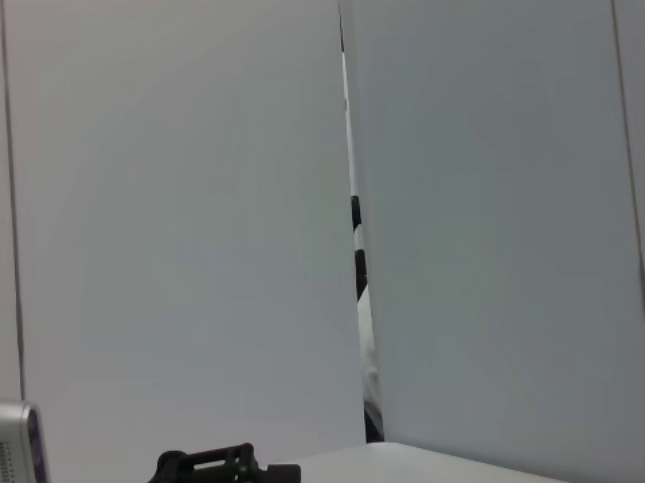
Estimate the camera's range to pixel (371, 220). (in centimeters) Roughly 107.3 cm.
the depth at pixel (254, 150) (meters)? About 0.995 m.
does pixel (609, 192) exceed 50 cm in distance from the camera Yes
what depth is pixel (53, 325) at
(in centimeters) It's 84.6 cm away.
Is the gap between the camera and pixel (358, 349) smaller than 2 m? Yes
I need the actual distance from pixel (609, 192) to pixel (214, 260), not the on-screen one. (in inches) Straight line: 17.4 in.
